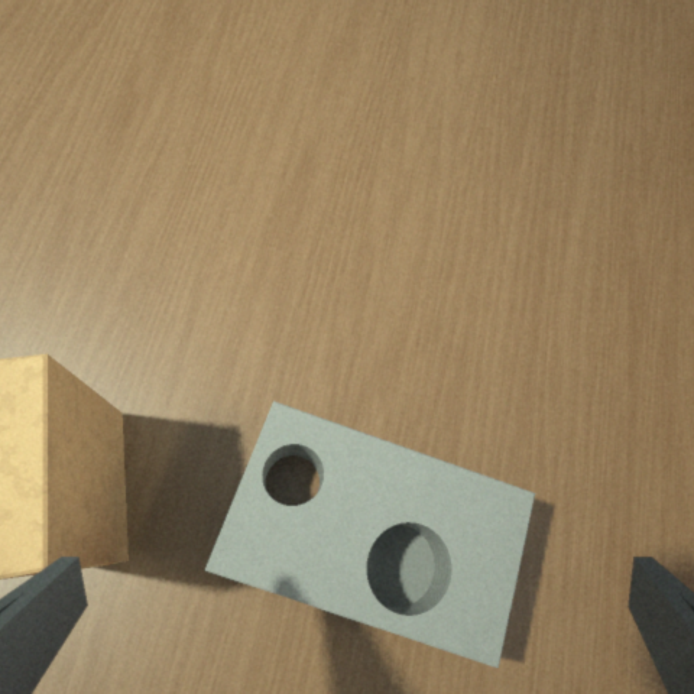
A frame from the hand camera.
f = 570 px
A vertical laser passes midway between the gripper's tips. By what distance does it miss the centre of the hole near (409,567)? 2.6 cm
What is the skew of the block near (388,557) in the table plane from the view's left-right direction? 19°
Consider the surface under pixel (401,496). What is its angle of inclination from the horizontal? 0°
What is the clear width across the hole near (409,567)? 2.8 cm
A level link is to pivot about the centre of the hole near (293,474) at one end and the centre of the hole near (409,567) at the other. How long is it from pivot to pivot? 4.8 cm
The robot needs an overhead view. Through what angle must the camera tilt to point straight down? 20°
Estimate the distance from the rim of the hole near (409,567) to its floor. 2.4 cm
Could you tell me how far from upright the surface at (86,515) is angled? 0°
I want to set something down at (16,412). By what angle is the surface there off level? 0°
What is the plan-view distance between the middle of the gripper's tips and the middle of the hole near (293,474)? 3.1 cm
